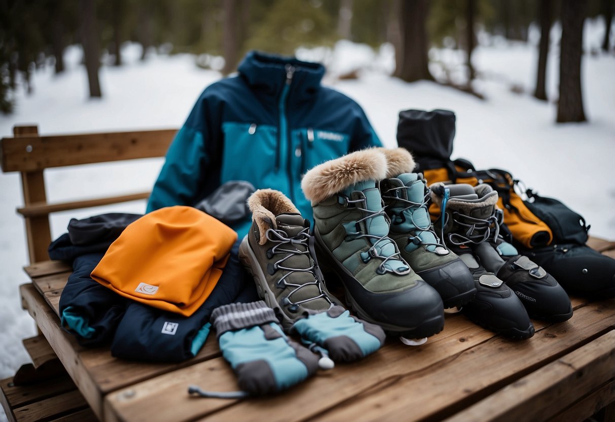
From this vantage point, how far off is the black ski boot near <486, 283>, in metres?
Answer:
0.855 m
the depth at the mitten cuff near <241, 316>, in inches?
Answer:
31.5 in
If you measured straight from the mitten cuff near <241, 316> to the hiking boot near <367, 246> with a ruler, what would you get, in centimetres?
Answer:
23.2 cm
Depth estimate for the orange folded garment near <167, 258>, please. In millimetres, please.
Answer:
862 mm
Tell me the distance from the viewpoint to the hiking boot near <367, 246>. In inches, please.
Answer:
33.6 in
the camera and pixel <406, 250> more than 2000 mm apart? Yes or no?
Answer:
no
